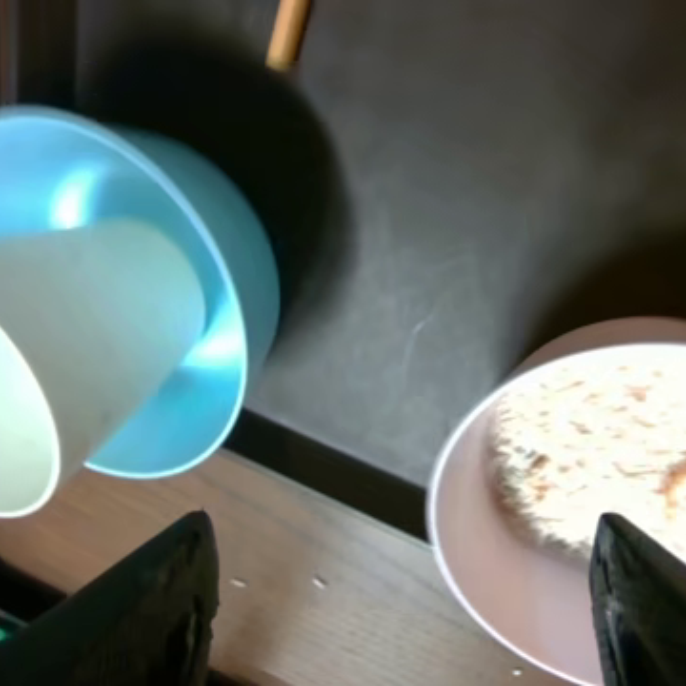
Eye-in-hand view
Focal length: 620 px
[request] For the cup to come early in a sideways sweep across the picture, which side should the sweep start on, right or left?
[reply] left
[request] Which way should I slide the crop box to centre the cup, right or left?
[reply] left
